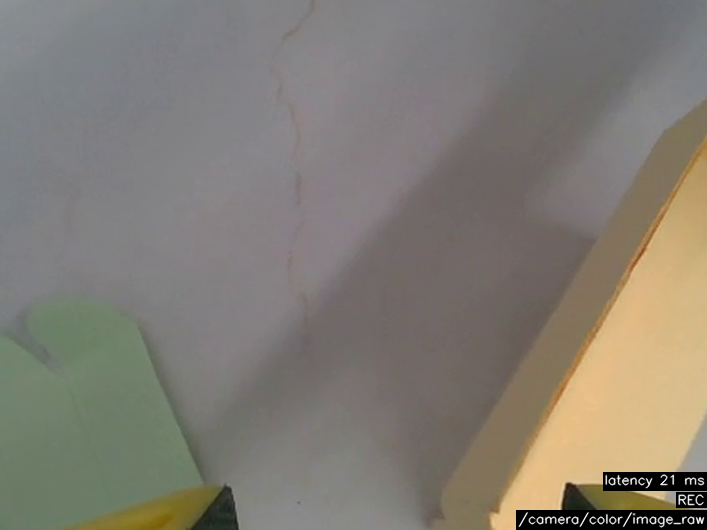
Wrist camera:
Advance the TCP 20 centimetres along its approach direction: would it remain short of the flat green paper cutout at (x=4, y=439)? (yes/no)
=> no
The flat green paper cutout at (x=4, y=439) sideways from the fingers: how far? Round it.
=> 17 centimetres left
